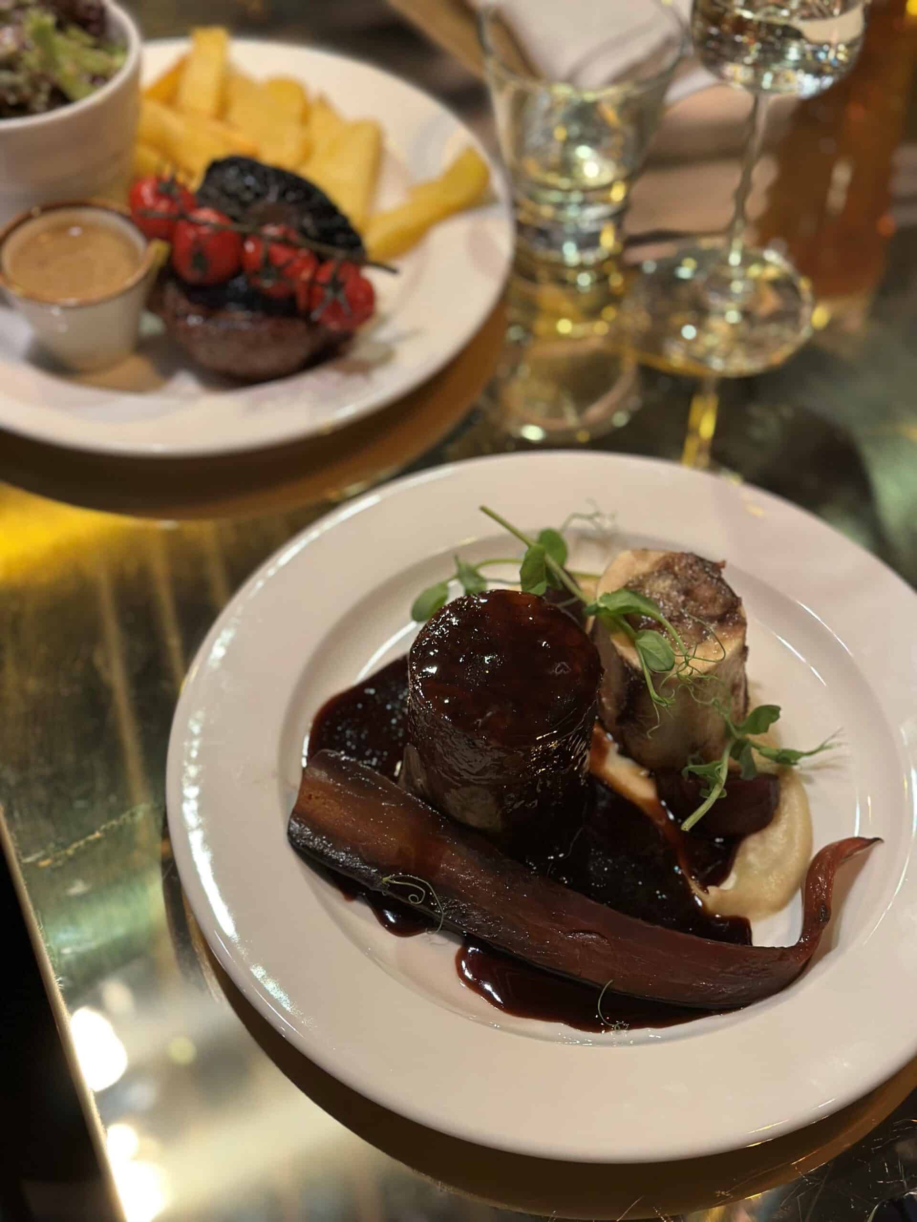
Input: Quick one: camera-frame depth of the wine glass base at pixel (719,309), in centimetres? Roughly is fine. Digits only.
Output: 81
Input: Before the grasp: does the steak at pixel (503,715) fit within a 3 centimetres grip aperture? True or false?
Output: False
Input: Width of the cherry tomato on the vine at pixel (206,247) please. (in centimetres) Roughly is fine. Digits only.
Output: 3
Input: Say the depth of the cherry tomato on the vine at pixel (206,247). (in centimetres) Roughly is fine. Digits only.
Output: 72
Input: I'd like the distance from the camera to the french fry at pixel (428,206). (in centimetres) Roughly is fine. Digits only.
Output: 80
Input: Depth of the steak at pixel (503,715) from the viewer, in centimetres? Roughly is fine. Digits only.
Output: 57
